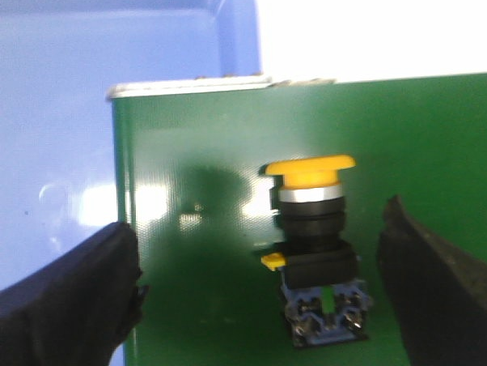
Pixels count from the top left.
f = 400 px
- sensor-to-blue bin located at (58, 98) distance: 239 mm
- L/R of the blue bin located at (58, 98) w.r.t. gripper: left
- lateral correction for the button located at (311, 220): 22 mm right
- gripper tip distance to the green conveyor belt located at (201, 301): 65 mm
